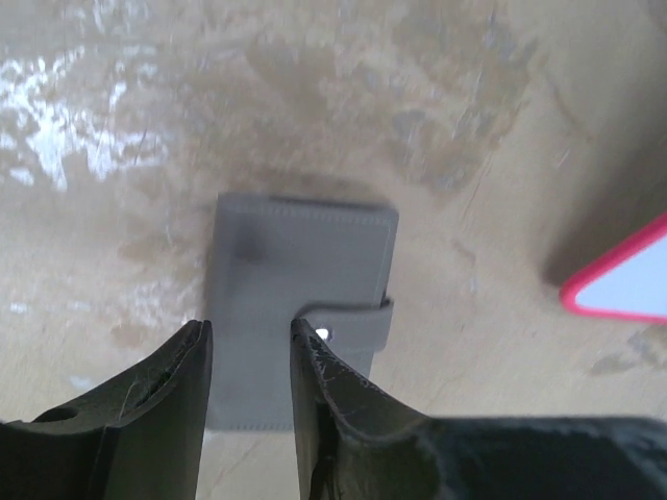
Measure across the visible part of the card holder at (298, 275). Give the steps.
Actual size ~ 8.3 cm
Edges: (203, 313), (389, 326)
Size in the image = sqrt((389 - 203)**2 + (326 - 313)**2) = 186 px
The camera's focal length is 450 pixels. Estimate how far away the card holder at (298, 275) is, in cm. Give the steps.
Depth = focal length * actual size / size in the image = 450 * 8.3 / 186 = 20.1 cm
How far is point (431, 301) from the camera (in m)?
0.219
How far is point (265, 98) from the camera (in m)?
0.175
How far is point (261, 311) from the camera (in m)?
0.191
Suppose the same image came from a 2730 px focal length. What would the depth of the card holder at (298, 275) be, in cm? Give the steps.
Depth = focal length * actual size / size in the image = 2730 * 8.3 / 186 = 121.8 cm
